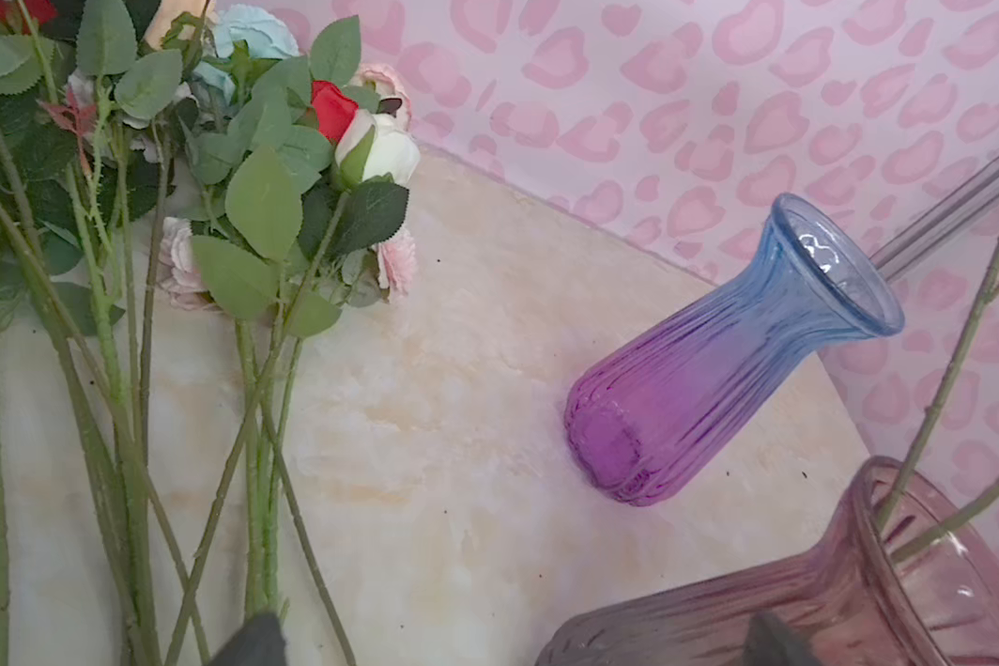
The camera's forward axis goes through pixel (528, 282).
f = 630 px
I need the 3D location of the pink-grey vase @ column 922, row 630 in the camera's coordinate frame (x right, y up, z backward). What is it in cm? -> (12.8, -9.9, -19.5)
